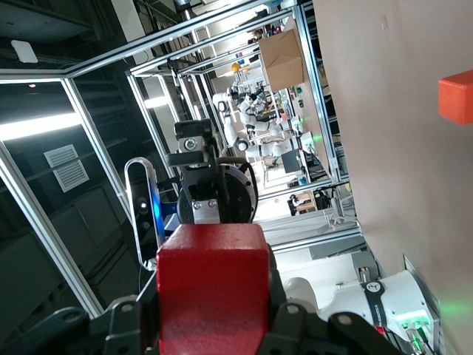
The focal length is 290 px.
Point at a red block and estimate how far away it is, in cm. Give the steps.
Position in the image: (212, 266)
Opposite edges: (157, 289), (268, 289)
Size in pixels = 268 − 157 = 111 px
Physical size ≈ 4.9 cm
Distance from the camera = focal length × physical size ÷ size in pixels = 290 × 4.9 ÷ 111 = 12.8 cm
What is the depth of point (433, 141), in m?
0.501
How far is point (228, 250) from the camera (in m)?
0.127
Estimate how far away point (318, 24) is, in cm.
112.9
